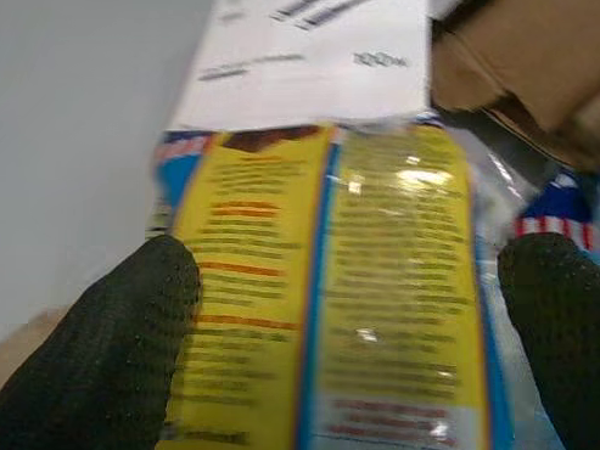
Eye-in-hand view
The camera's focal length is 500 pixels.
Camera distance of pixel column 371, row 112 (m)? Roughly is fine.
The depth is 0.15 metres.
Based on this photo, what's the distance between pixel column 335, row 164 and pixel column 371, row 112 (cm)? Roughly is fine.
They're about 3 centimetres apart.
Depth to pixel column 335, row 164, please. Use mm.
It's roughly 138 millimetres from the lens.
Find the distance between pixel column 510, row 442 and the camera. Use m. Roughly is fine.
Close to 0.10 metres.
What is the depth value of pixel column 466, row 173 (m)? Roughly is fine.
About 0.13 metres from the camera.
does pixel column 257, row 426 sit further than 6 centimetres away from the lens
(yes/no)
Yes
